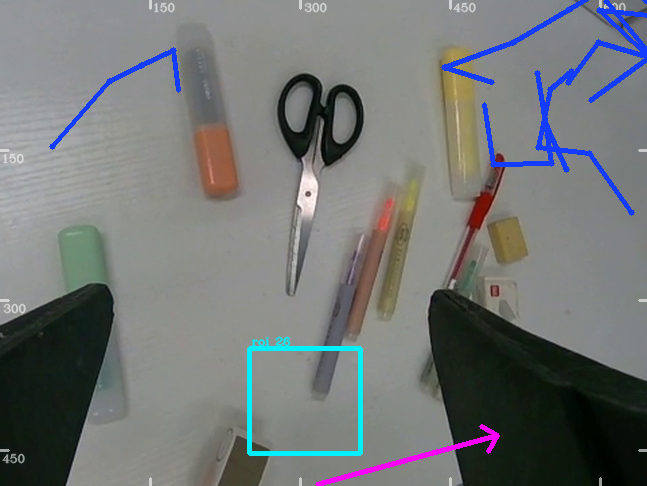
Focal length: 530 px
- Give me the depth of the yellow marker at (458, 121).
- About 410 mm from the camera.
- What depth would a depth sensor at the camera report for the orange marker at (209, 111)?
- The orange marker at (209, 111) sits about 340 mm away.
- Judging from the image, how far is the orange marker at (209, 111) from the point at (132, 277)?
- Roughly 119 mm in a straight line.
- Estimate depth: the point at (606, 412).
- Looks like 70 mm.
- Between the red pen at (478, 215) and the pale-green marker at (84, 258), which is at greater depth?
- That would be the red pen.
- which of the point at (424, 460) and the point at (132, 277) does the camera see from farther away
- The point at (424, 460) is deeper.
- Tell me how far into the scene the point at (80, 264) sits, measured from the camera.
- Looks like 302 mm.
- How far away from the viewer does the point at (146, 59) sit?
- Depth: 344 mm.
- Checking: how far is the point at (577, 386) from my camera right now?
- Approximately 81 mm.
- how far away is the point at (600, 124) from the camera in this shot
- 477 mm from the camera.
